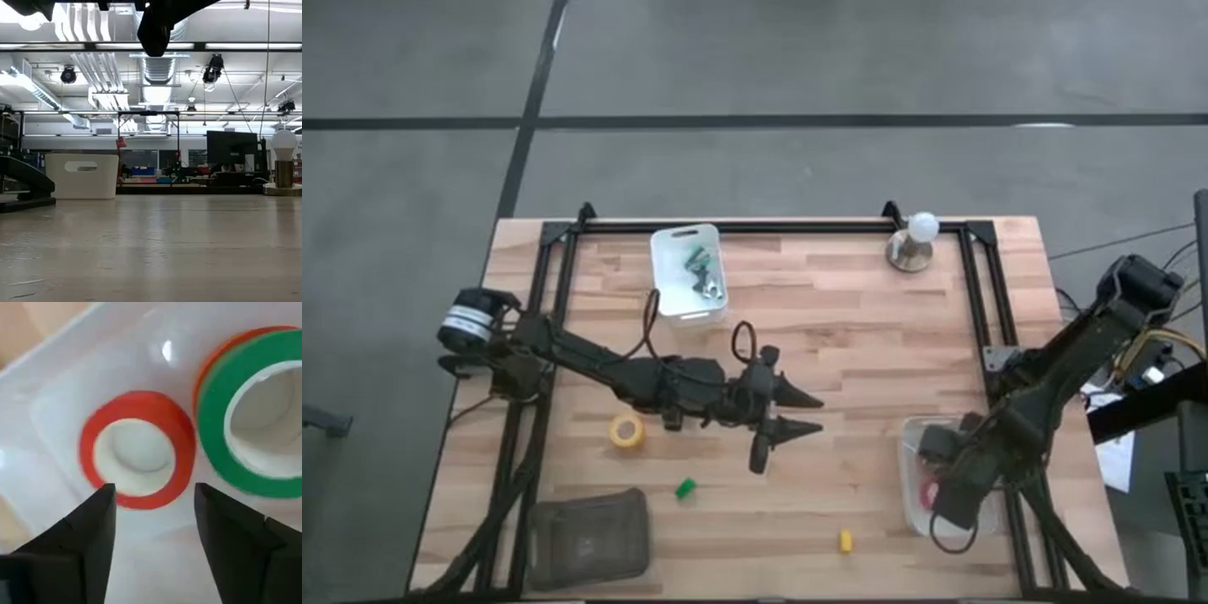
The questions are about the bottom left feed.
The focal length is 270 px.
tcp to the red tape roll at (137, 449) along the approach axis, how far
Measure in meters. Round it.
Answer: Around 0.06 m.
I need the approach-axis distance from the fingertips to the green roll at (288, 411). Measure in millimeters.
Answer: Around 41 mm.
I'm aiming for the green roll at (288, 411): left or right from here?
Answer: Right.
